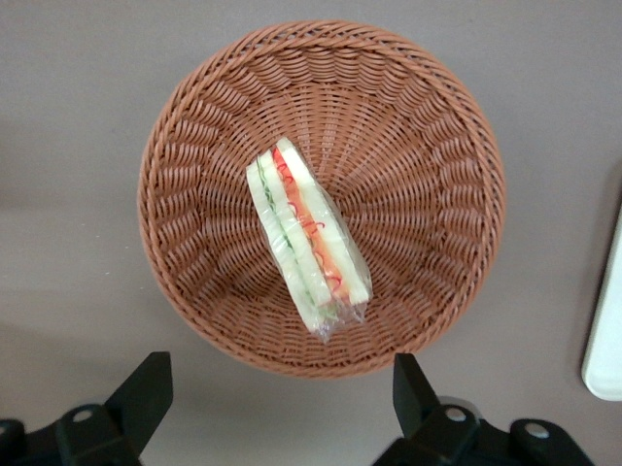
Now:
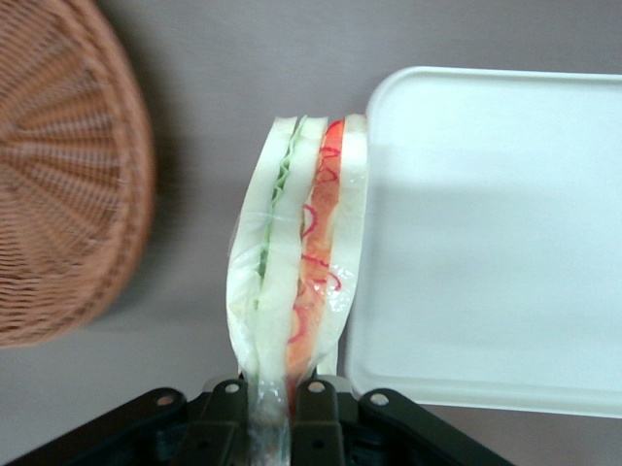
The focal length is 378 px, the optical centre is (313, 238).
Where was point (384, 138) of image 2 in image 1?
out of view
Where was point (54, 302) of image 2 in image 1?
[378, 338]
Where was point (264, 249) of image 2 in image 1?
out of view
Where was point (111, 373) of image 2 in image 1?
[379, 393]
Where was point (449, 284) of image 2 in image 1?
out of view
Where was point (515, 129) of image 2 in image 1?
out of view
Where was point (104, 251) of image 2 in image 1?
[416, 295]
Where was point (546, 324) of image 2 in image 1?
out of view
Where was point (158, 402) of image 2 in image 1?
on the gripper
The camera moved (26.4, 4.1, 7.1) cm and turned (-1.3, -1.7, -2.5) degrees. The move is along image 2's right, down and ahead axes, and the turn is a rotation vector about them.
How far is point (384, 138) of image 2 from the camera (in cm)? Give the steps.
Match in image 1: out of view, so can't triangulate
Depth by eye ≈ 26.8 cm
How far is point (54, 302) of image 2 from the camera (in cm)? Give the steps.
Match in image 1: (378, 338)
Lens distortion: small
With the camera's turn undone = (378, 338) rotated by (1.3, 1.7, 2.5) degrees = (385, 332)
Disparity in x = 385 − 54 = 331 px
Pixels from centre = 385 − 313 = 72 px
Depth = (focal length × move right − pixels from centre × move ahead) ÷ disparity = (378 × 26.4 − 72 × 7.1) ÷ 331 = (9979.2 − 511.2) ÷ 331 = 9468 ÷ 331 = 28.6 cm
